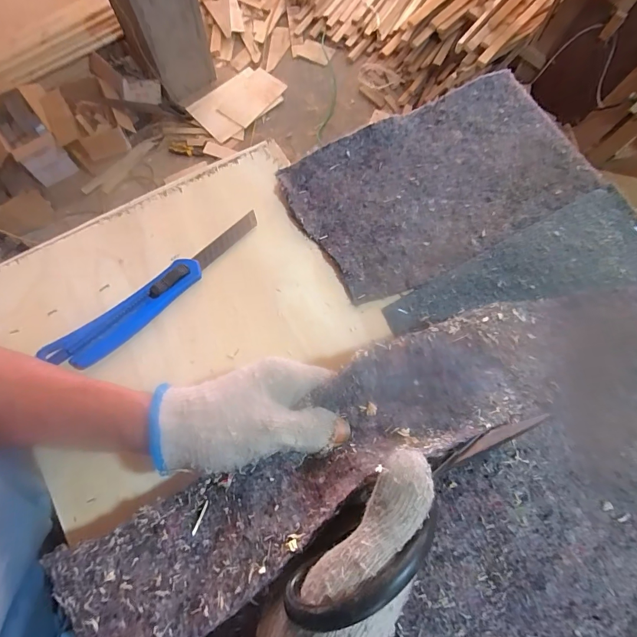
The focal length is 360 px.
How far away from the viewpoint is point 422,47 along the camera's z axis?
1519 millimetres

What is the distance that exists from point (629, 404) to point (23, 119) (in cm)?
217.2

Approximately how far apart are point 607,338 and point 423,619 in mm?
255

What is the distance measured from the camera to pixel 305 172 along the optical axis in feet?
1.25

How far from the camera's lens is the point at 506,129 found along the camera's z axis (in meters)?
0.40

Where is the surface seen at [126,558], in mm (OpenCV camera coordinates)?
(-120, 150, 225)

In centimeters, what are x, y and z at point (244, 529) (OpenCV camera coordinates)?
(-4.5, 12.9, 22.1)

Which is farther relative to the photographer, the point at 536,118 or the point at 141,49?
the point at 141,49

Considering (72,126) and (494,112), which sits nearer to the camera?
(494,112)

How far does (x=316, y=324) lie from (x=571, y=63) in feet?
5.67

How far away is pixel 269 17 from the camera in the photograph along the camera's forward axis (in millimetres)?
1750

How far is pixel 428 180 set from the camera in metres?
0.38

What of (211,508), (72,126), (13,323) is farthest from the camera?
(72,126)

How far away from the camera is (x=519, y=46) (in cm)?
141.5

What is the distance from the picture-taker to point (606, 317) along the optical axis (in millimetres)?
308

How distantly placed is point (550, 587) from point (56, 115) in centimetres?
209.2

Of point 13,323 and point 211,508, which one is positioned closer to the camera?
point 211,508

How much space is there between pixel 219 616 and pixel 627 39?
75.52 inches

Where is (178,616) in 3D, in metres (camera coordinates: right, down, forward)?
(-0.077, 0.163, 0.197)

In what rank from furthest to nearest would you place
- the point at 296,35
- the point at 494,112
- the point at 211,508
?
the point at 296,35 → the point at 494,112 → the point at 211,508

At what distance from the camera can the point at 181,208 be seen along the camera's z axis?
0.38 metres

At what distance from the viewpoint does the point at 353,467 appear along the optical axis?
223 millimetres

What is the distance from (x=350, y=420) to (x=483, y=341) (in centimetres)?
11.5
